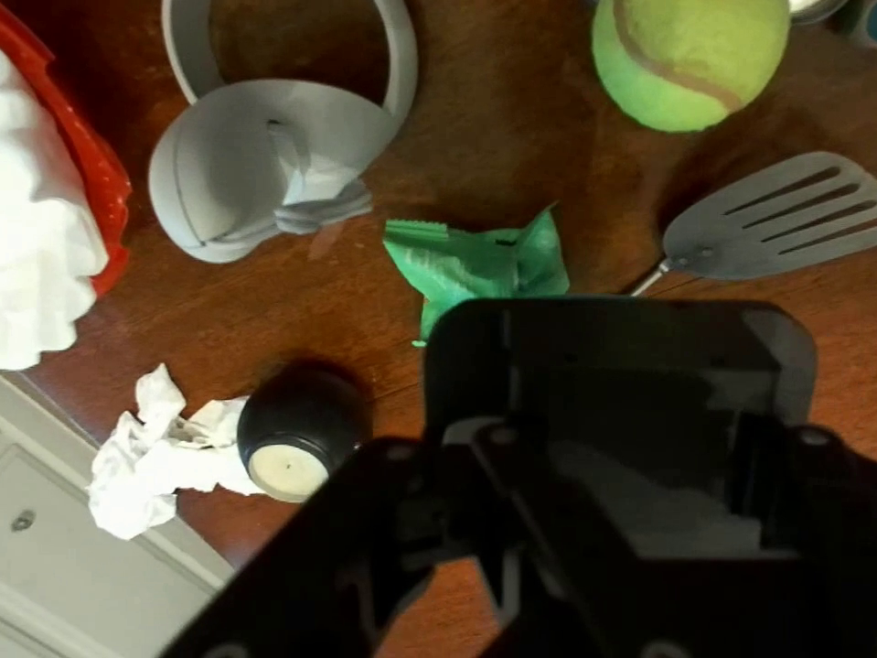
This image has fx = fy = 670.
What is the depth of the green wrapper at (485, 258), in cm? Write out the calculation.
Real span ≈ 7.0 cm
Edge pixels: (408, 282), (559, 236)
Span in pixels = √((559 − 408)² + (282 − 236)²) = 158 px
Depth = focal length × real span / span in pixels = 670 × 7.0 / 158 = 29.7 cm
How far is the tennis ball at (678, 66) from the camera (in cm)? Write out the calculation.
Real span ≈ 5.8 cm
Edge pixels: (594, 66), (777, 66)
Span in pixels = 777 − 594 = 183 px
Depth = focal length × real span / span in pixels = 670 × 5.8 / 183 = 21.2 cm
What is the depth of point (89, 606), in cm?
140.4
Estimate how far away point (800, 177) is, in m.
0.25
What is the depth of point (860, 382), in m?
0.36
